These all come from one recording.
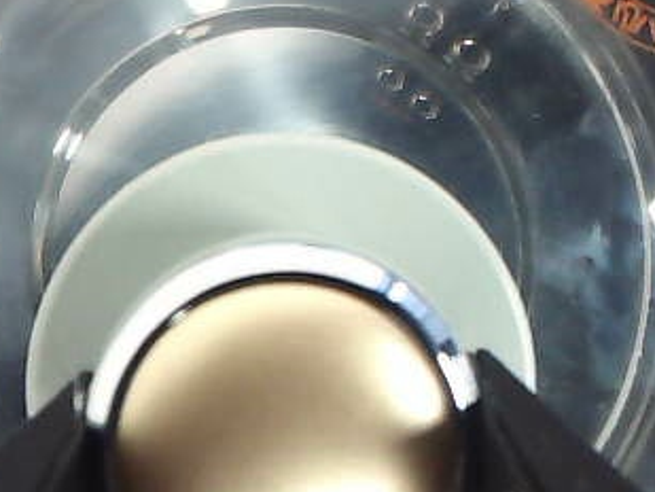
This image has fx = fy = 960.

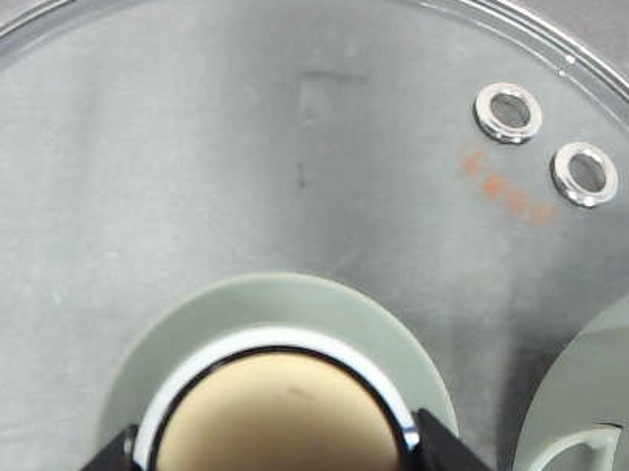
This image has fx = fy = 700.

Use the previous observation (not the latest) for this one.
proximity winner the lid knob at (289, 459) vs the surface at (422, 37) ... lid knob at (289, 459)
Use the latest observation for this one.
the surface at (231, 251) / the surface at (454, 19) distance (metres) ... 0.268
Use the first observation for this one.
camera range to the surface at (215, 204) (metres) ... 0.123
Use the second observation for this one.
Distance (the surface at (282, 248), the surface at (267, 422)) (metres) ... 0.311
